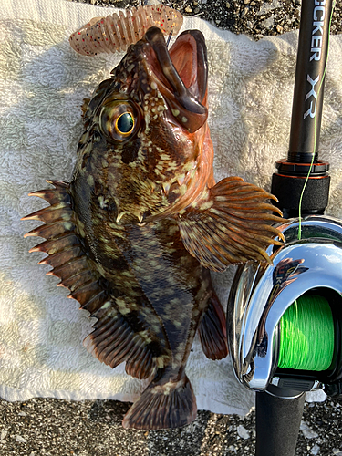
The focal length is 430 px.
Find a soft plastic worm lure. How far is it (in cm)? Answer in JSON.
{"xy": [124, 29], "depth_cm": 21.2}
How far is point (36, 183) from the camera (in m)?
0.262
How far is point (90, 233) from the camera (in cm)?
22.9
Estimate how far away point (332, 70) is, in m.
0.238
